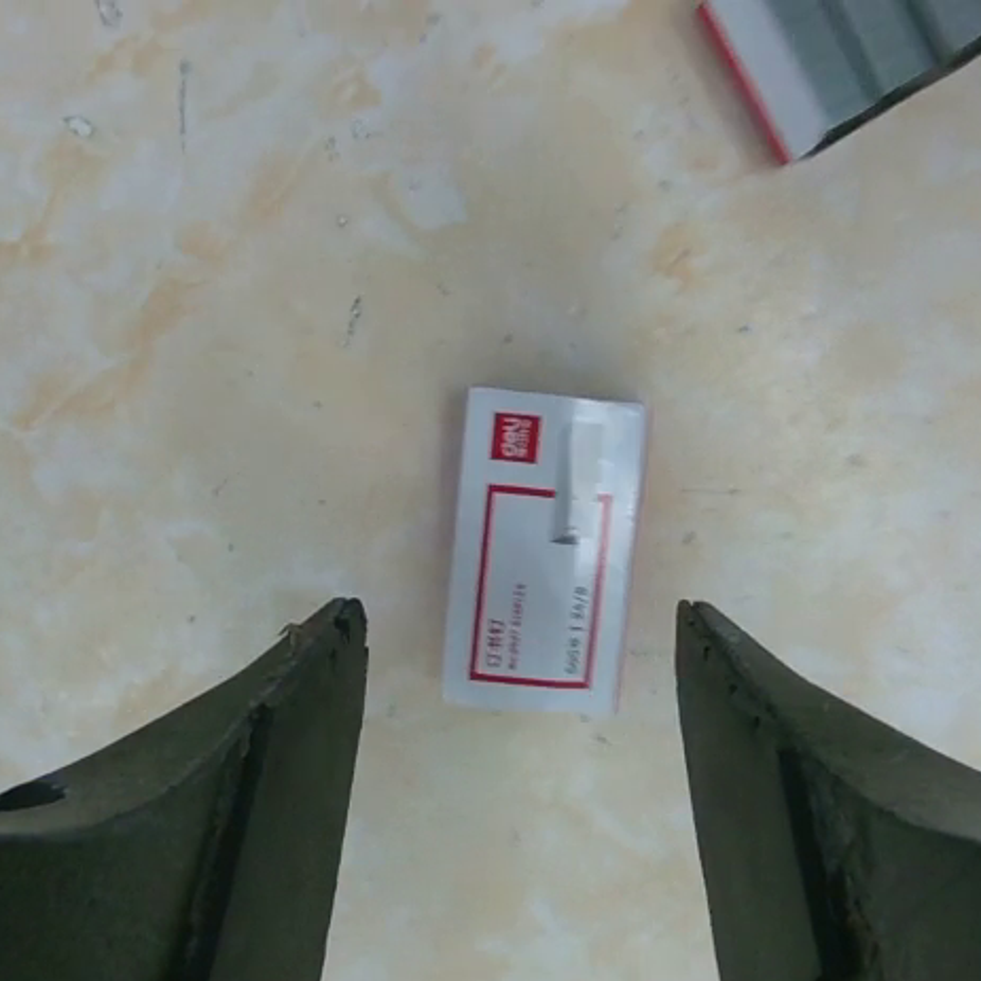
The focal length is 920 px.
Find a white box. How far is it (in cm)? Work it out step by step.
Position in the image: (551, 450)
Endpoints: (527, 709), (559, 397)
Apparent size = sqrt((559 - 527)**2 + (709 - 397)**2) = 314 px
Actual size ~ 6.8 cm
Distance = focal length * actual size / apparent size = 920 * 6.8 / 314 = 19.9 cm
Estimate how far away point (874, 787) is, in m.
0.078
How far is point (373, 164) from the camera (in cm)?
19.5
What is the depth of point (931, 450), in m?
0.211
